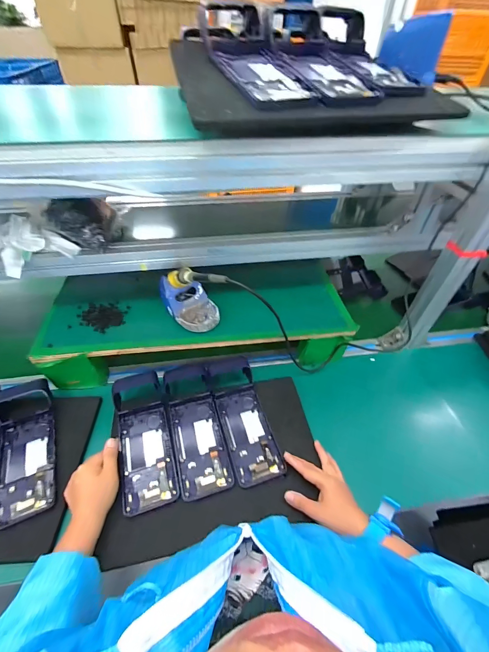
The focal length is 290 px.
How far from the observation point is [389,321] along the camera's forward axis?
0.765 m

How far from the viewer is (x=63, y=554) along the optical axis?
353 millimetres

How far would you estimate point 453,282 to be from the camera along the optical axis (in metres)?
0.534

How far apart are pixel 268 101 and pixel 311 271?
0.403 m

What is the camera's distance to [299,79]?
13.89 inches

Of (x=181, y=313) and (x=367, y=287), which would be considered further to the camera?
(x=367, y=287)

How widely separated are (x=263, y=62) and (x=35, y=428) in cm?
65.7

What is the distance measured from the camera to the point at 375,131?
40.0 centimetres

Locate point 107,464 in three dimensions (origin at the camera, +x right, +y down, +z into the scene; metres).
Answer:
(-0.202, 0.205, 0.429)

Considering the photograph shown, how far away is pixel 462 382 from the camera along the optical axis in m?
0.611

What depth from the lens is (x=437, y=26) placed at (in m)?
0.485

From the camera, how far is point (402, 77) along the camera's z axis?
397 mm

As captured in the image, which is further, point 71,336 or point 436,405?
point 436,405

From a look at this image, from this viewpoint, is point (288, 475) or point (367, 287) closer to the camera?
point (288, 475)

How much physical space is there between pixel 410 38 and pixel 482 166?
0.291 meters

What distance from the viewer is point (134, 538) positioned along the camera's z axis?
39.7cm

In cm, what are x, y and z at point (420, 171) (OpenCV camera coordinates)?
(28.0, -24.5, 46.1)

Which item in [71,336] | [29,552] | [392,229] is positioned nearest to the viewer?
[29,552]

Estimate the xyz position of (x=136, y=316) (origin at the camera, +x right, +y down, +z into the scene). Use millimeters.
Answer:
(-211, -19, 567)

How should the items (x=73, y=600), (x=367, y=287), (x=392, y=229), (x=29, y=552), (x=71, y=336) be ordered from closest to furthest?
(x=73, y=600)
(x=29, y=552)
(x=71, y=336)
(x=392, y=229)
(x=367, y=287)

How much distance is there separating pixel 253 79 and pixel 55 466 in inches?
24.01

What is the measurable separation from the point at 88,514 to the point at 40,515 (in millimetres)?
87

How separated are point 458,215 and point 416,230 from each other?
11.9cm
